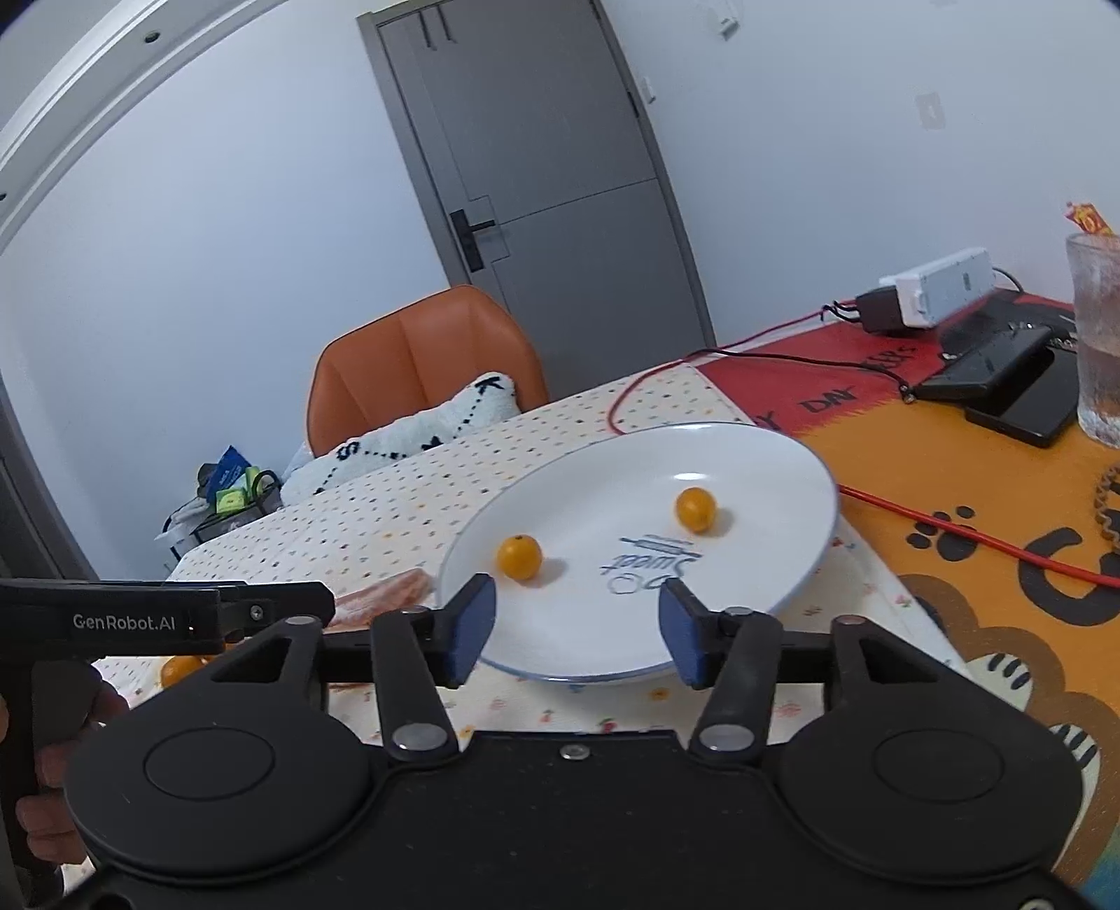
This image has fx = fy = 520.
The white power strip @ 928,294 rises seven centimetres from the tabletop.
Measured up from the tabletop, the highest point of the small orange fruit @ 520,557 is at three centimetres.
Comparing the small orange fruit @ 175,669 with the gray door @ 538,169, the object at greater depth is the gray door.
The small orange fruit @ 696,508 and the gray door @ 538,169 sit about one hundred seventy-six centimetres from each other.
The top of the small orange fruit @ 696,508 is three centimetres above the tabletop.
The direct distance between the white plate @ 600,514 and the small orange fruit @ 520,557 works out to seven centimetres.
